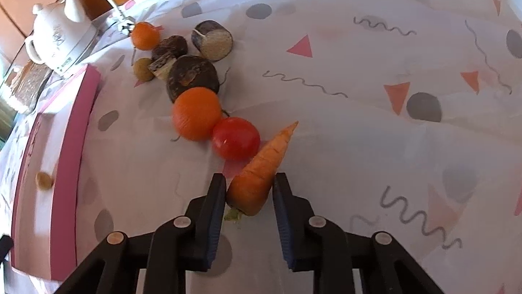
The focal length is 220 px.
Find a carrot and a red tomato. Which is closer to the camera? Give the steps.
Carrot: at (248, 192), depth ~ 11.3 cm
Red tomato: at (234, 138), depth ~ 13.6 cm
Comparison: 11.3 < 13.6
Answer: carrot
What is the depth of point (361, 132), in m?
0.134
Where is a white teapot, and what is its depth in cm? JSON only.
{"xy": [69, 21], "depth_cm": 32.5}
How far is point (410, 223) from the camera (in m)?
0.093
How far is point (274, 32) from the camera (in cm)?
21.5
